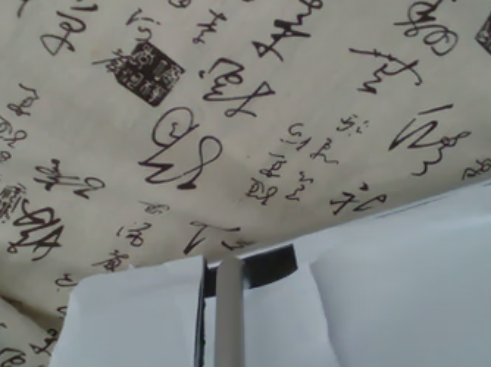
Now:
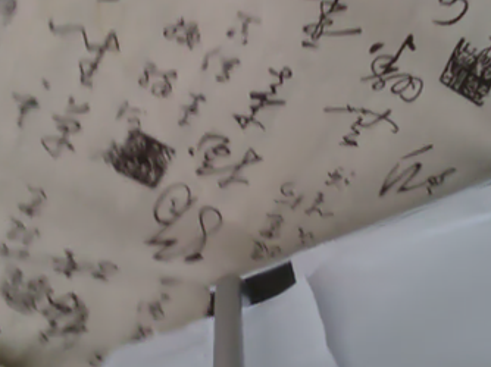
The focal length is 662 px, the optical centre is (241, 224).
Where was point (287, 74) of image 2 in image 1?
[317, 4]
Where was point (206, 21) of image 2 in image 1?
out of view
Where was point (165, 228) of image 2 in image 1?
[161, 151]
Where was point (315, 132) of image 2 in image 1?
[335, 74]
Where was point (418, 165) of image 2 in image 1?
[434, 123]
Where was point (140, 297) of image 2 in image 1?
[121, 222]
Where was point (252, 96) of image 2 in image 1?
[276, 23]
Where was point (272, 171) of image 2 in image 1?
[283, 107]
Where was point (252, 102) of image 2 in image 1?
[275, 30]
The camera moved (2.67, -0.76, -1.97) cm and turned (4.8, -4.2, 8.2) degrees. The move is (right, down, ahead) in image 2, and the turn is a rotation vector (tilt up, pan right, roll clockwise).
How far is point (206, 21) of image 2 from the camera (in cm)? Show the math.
Same point in image 1: out of view, so can't triangulate
Depth by eye ≈ 37.2 cm
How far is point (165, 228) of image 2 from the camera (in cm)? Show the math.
Same point in image 1: (161, 151)
Lens distortion: small
Without the rotation = (161, 151) rotated by (-4.8, 4.2, -8.2) degrees = (205, 215)
Shift in x = 205 - 165 = 40 px
Pixels from centre = 205 - 241 = -36 px
Depth = (focal length × move right - pixels from centre × move ahead) / shift = (662 × 2.67 - (-36) × (-1.97)) / 40 = (1767.54 - 70.92) / 40 = 1696.62 / 40 = 42.4 cm
